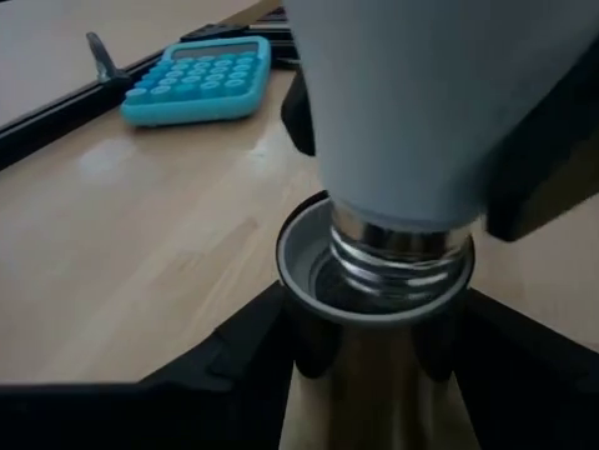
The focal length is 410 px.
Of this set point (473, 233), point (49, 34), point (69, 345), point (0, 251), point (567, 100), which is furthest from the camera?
point (49, 34)

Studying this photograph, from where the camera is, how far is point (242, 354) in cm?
6.6

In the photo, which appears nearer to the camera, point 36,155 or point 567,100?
point 567,100

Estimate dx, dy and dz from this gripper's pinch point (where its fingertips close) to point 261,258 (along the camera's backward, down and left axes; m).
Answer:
(-0.089, -0.004, 0.037)

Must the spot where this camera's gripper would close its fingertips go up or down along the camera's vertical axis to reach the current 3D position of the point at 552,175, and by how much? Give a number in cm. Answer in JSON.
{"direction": "up", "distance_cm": 2.6}

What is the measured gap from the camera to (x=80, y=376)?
0.16 meters

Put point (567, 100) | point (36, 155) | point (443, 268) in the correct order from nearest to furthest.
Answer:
point (567, 100) → point (443, 268) → point (36, 155)

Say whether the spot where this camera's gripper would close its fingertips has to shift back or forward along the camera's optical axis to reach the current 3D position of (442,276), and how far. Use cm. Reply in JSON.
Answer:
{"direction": "back", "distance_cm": 3.9}

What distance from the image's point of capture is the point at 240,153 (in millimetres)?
286

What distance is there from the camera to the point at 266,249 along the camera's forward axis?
202 mm

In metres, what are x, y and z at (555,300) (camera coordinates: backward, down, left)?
(-0.153, 0.030, -0.103)

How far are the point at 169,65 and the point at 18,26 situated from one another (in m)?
0.56

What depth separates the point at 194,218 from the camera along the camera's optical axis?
230mm

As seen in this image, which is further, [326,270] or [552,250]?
[552,250]

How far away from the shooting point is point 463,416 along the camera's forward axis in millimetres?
118

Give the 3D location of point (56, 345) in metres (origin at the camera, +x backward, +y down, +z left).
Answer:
(-0.171, 0.049, 0.098)

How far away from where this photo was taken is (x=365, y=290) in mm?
71

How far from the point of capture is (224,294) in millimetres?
181

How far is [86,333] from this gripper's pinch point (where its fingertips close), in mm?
128

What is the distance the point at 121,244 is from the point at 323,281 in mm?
173

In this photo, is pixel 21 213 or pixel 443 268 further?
pixel 21 213

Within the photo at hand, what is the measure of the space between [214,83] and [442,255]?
29.9cm

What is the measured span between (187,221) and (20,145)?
7.26 inches

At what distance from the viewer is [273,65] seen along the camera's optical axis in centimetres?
42.7

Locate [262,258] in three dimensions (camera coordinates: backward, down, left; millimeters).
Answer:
(-197, 16, 17)

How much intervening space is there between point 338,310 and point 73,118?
1.180ft

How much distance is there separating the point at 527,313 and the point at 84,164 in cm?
29.6
